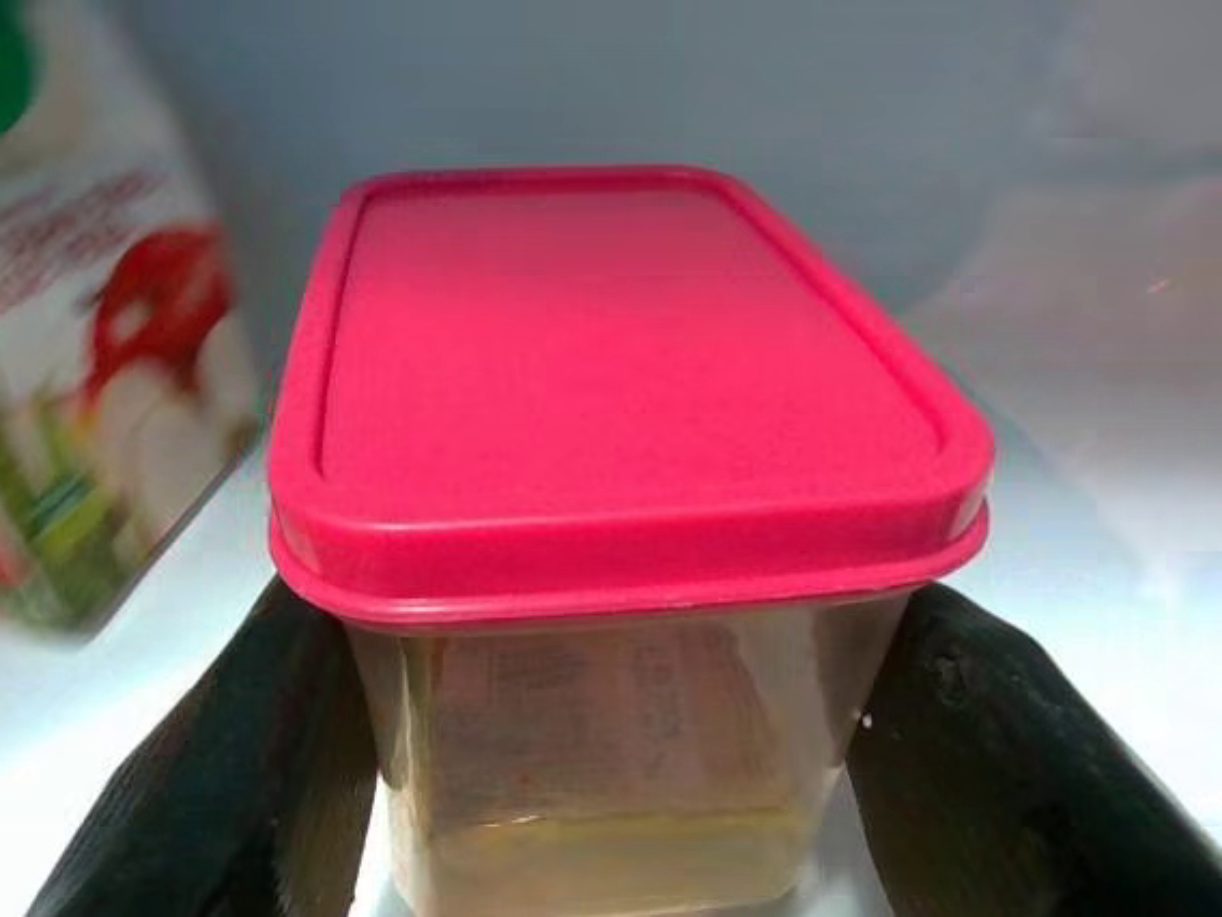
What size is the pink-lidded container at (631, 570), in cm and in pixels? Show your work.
Actual size ≈ 10.9 cm
Endpoints: (631, 168), (631, 915)
Apparent size = 915 - 168 = 747 px
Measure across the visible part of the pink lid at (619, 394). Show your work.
Actual size ≈ 6.3 cm
Endpoints: (279, 402), (952, 387)
Apparent size = sqrt((952 - 279)^2 + (402 - 387)^2) = 673 px
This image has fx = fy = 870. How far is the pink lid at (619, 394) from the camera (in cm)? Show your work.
Depth = focal length * actual size / apparent size = 870 * 6.3 / 673 = 8.1 cm
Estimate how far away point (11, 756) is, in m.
0.140
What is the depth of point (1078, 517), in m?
0.188
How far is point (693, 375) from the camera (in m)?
0.087
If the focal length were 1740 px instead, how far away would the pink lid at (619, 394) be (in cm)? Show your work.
Depth = focal length * actual size / apparent size = 1740 * 6.3 / 673 = 16.3 cm
